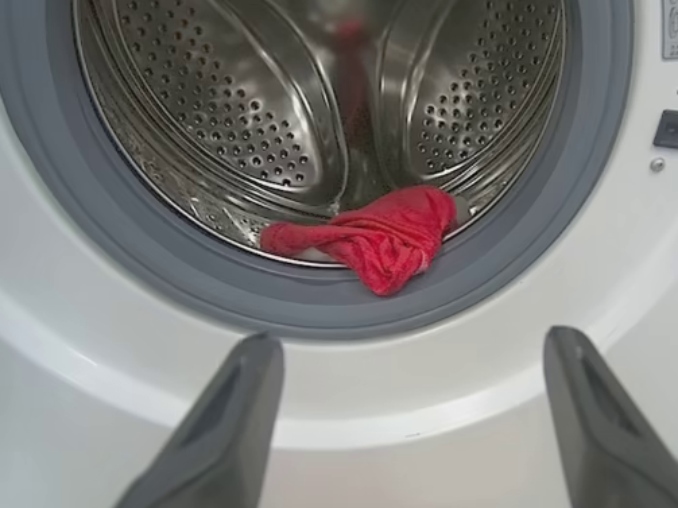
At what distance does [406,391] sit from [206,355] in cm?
13.3

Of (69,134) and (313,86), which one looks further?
(313,86)

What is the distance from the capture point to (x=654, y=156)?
356 mm

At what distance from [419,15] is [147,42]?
27.1cm

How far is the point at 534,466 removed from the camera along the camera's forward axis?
45.8 cm

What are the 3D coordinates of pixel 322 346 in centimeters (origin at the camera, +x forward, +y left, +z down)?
(43.6, 0.9, 6.1)

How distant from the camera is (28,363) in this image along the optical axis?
42.1 centimetres

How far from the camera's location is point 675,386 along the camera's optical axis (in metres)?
0.416

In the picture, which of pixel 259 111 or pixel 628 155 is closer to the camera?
pixel 628 155

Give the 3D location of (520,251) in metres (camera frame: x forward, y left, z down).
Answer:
(0.388, -0.110, -0.001)

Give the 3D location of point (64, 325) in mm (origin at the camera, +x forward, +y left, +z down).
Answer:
(427, 165, 44)

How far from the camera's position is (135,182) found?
1.344 feet

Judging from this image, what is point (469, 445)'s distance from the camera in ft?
1.475

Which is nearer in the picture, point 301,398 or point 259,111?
point 301,398

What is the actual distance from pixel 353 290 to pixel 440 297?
0.057m

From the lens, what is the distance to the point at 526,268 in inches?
15.83

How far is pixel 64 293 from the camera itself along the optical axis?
41.6 cm

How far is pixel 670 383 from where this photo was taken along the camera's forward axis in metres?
0.415

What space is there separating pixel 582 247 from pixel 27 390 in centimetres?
35.1

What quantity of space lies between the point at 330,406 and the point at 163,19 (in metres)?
0.423

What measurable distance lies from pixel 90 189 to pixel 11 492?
0.237m
